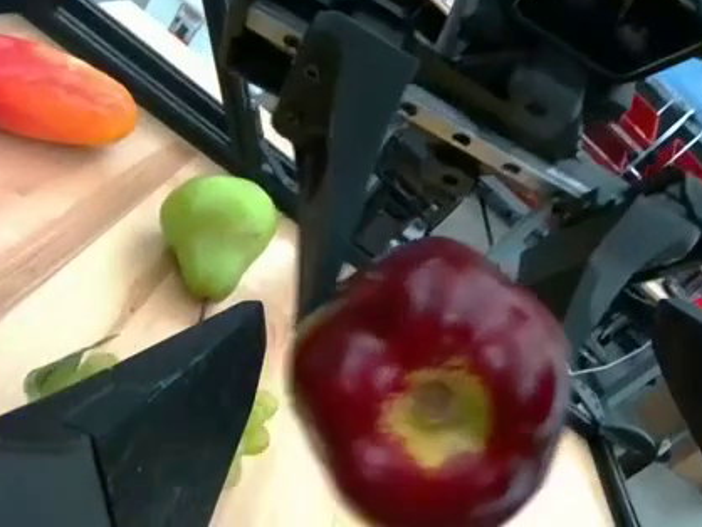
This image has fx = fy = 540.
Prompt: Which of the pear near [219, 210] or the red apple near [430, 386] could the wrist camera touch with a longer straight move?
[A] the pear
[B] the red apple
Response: [A] the pear

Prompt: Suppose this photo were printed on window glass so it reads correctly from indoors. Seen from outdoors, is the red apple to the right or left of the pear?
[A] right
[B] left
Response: [B] left

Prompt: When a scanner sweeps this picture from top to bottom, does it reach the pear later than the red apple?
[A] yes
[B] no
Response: [B] no

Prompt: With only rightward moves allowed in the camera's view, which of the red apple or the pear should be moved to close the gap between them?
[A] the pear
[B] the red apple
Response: [A] the pear

